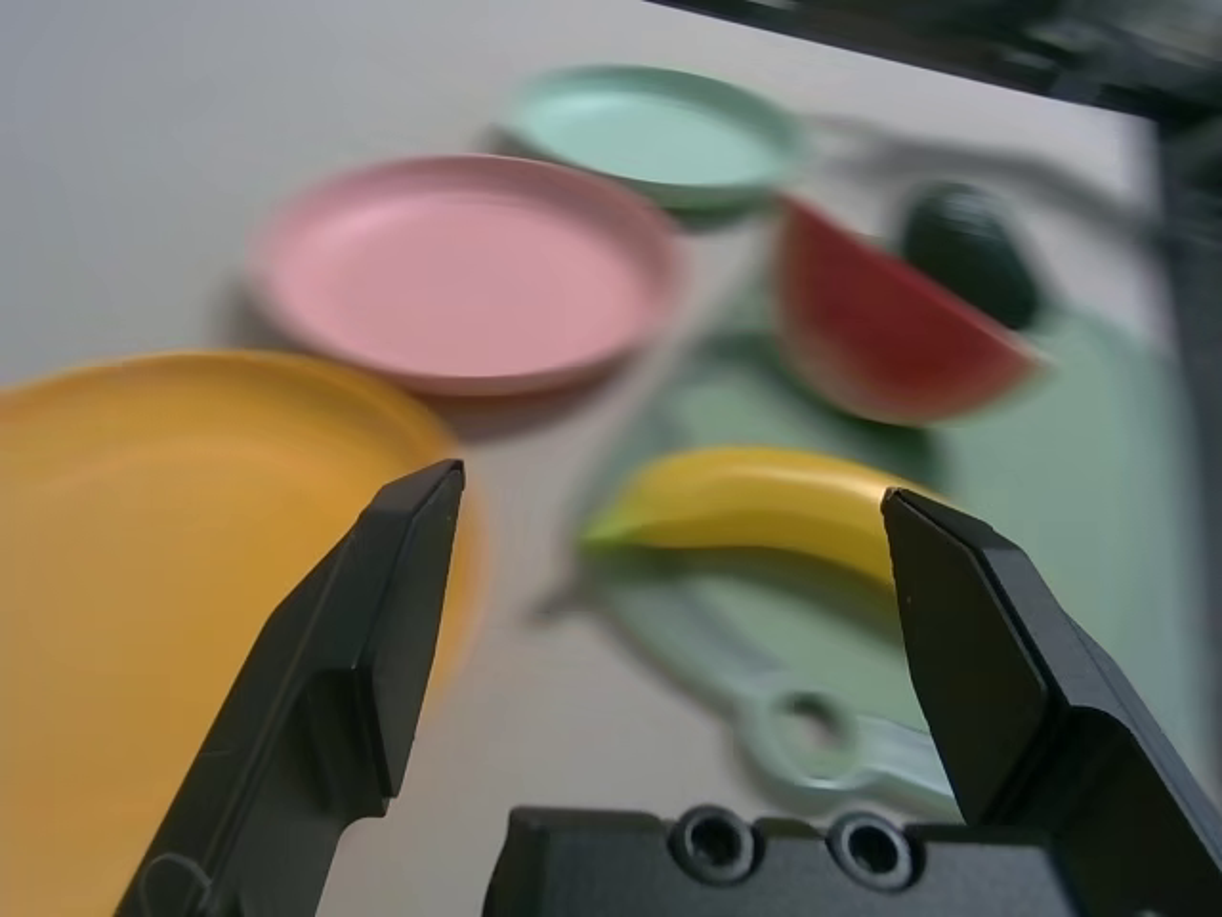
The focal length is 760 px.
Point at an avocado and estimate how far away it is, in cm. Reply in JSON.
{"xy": [957, 239], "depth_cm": 36.8}
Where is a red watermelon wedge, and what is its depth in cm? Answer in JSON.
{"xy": [888, 344], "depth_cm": 30.5}
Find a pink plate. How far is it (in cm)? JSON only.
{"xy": [455, 276], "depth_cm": 37.4}
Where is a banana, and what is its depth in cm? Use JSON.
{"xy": [799, 501], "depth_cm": 25.8}
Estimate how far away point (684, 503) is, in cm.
25.4
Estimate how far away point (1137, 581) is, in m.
0.279
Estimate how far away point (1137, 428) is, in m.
0.335
